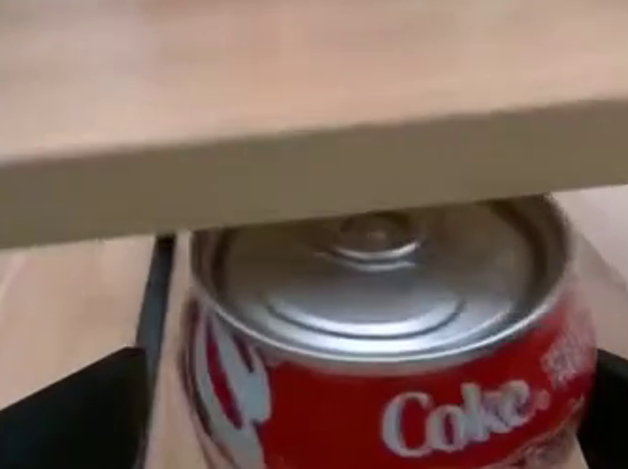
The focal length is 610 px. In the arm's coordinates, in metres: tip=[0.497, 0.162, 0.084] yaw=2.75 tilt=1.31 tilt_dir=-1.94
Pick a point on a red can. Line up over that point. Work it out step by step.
Red can: at (376, 402)
Going straight down, the gripper lands at: (362, 366)
Offset right in the image ≈ 0.000 m
Offset up in the image ≈ -0.027 m
Image right, in the arm's axes = (cos(yaw), sin(yaw)) = (cos(2.75), sin(2.75)) = (-0.924, 0.382)
Image up, in the arm's axes = (-sin(yaw), cos(yaw)) = (-0.382, -0.924)
Move = offset right × image right + offset up × image up = 0.000 × (-0.924, 0.382) + (-0.027) × (-0.382, -0.924) = (0.010, 0.025) m
Goal = tip + move = (0.497, 0.162) + (0.010, 0.025) = (0.507, 0.187) m
Length of the move = √(0.010² + 0.025²) = 0.027 m
Lined up already (within 0.02 m)? 0.027 ≥ 0.02, so no
